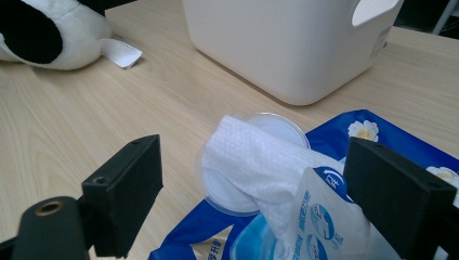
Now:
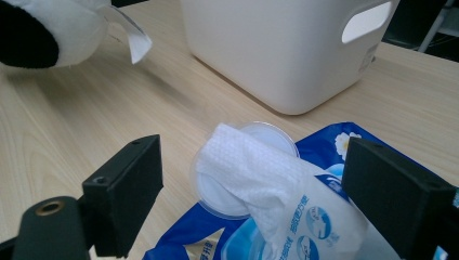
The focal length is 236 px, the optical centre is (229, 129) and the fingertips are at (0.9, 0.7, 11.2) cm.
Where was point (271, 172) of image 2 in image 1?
[281, 165]
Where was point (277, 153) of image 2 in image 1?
[286, 144]
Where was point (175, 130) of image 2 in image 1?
[180, 125]
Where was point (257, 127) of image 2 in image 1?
[264, 118]
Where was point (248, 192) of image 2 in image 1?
[257, 187]
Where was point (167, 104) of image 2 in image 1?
[170, 99]
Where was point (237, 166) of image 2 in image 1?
[244, 160]
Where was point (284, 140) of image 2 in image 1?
[293, 131]
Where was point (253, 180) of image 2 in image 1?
[262, 174]
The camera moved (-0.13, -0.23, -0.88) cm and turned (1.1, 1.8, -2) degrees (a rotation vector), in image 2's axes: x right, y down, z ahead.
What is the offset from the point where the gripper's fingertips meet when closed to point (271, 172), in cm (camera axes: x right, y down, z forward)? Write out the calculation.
Same point in image 1: (281, 165)
Lens distortion: small
Without the rotation = (281, 165) rotated by (-1.1, -1.8, 2) degrees = (272, 171)
Shift in x = 272 - 271 = 1 px, too small to triangulate
Estimated depth ≈ 14.5 cm
Right of the camera = (x - centre x) * depth / focal length = (271 - 229) * 14.5 / 236 = 2.6 cm
Down from the camera = (y - centre y) * depth / focal length = (172 - 129) * 14.5 / 236 = 2.6 cm
From the fingertips = (right, down, depth) - fingertips = (2.6, 2.6, 14.5) - (0.9, 0.7, 11.2) = (1.7, 1.9, 3.3) cm
Between the fingers? no
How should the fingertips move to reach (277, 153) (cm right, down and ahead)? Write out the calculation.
Same point in image 1: (286, 144)
Lens distortion: small
Without the rotation = (286, 144) rotated by (-1.1, -1.8, 2) degrees = (278, 150)
Shift in y = 150 - 153 = -3 px, too small to triangulate
Estimated depth ≈ 15.5 cm
Right of the camera = (x - centre x) * depth / focal length = (277 - 229) * 15.5 / 236 = 3.2 cm
Down from the camera = (y - centre y) * depth / focal length = (153 - 129) * 15.5 / 236 = 1.6 cm
From the fingertips = (right, down, depth) - fingertips = (3.2, 1.6, 15.5) - (0.9, 0.7, 11.2) = (2.3, 0.9, 4.3) cm
Between the fingers? no
